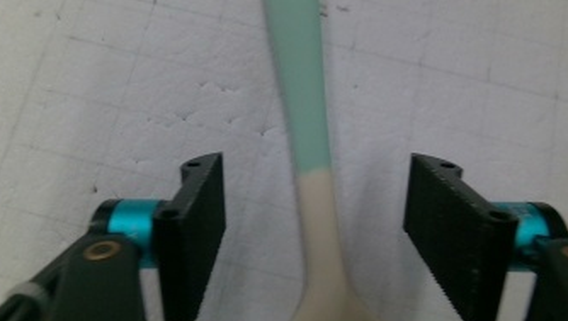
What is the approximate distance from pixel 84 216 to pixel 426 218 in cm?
10.1

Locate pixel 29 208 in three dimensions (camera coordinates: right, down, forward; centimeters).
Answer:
(-8.1, 1.5, 11.5)

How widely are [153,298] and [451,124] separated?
0.11 meters

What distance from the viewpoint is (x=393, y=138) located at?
0.12 m

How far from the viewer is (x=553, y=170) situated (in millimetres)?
126

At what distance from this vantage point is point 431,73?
0.13 metres

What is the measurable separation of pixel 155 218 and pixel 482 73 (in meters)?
0.12

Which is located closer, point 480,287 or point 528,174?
point 480,287

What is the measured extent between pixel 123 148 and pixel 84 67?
3.2 centimetres

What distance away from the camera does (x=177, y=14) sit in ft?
0.42

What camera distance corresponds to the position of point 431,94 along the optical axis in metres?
0.13

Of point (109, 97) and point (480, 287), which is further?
point (109, 97)

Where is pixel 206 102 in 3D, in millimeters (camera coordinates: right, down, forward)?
(-26, -19, 124)

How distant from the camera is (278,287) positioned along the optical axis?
0.11m

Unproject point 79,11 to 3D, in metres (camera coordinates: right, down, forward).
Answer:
(-0.072, -0.052, 0.128)

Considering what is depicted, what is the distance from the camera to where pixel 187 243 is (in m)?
0.07

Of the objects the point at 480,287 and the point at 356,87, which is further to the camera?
the point at 356,87

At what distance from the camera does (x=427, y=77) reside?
12.9 centimetres

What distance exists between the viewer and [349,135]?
124 mm

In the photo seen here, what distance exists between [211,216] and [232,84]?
5.7 cm

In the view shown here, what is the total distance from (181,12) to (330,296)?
10.6 centimetres
